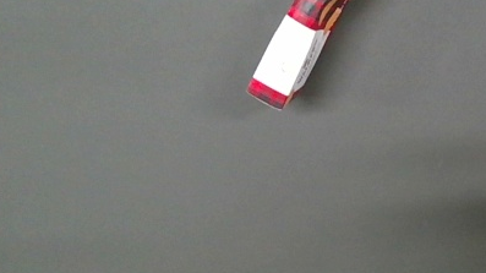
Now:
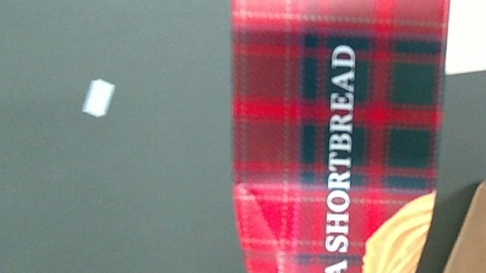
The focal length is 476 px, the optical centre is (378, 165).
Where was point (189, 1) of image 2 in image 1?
out of view
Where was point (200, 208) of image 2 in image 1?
[395, 131]
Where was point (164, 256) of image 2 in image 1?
[359, 178]
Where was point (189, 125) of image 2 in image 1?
[393, 49]
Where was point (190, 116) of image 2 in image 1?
[395, 40]
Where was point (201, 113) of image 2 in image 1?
[406, 37]
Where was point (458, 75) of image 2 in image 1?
out of view
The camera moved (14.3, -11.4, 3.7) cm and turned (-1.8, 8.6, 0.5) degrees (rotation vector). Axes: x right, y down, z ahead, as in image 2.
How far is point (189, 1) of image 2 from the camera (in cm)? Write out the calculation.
Same point in image 1: out of view, so can't triangulate
Depth: about 48.7 cm
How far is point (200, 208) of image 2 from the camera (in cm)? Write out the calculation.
Same point in image 1: (395, 131)
Lens distortion: small
Corrected for the turn = (395, 131) rotated by (1.8, -8.6, -0.5) degrees = (323, 116)
Shift in x = 323 - 200 = 123 px
Pixels from centre = 323 - 378 = -55 px
Depth = (focal length * move right - pixels from centre * move ahead) / shift = (476 * 14.3 - (-55) * 3.7) / 123 = (6806.8 - (-203.5)) / 123 = 7010.3 / 123 = 57.0 cm
